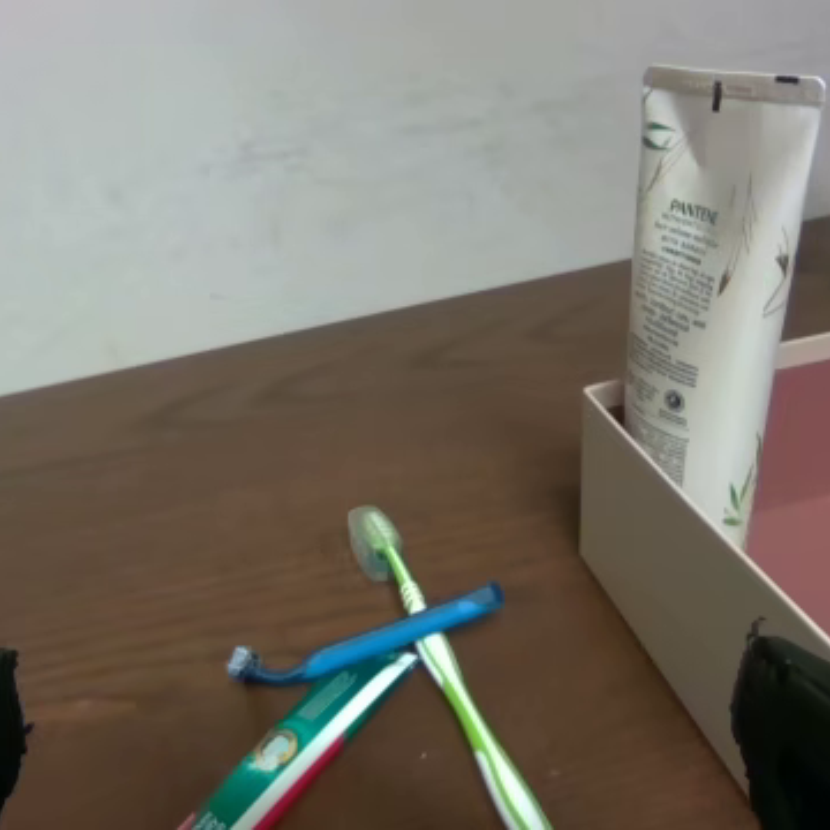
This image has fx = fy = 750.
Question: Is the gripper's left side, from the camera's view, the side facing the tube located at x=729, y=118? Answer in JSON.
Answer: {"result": "no"}

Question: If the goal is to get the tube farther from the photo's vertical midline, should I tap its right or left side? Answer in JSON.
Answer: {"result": "left"}

